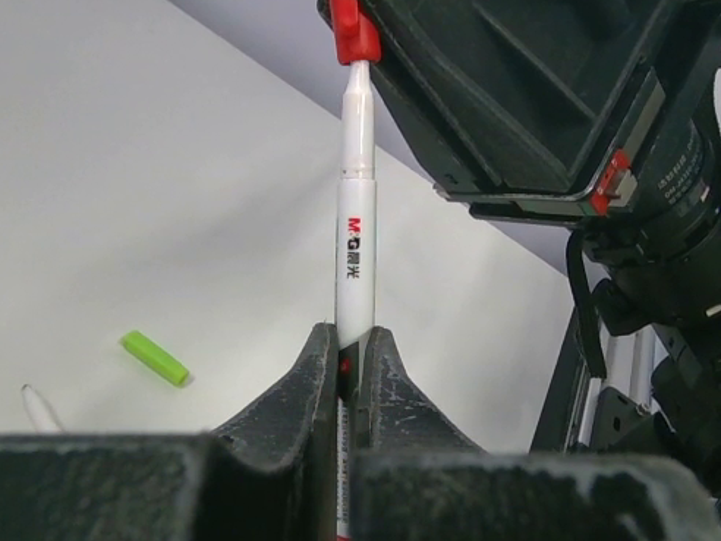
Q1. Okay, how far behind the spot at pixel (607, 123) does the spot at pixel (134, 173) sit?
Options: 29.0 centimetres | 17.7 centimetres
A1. 29.0 centimetres

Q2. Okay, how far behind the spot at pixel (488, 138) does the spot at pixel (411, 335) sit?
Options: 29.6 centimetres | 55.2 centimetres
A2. 29.6 centimetres

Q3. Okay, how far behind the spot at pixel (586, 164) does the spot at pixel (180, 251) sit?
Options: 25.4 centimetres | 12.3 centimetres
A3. 25.4 centimetres

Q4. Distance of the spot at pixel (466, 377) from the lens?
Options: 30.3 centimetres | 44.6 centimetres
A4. 44.6 centimetres

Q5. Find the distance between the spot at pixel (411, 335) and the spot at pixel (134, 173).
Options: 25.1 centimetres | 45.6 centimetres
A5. 25.1 centimetres

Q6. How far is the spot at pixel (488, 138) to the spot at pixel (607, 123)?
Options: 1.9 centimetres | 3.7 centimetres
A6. 3.7 centimetres

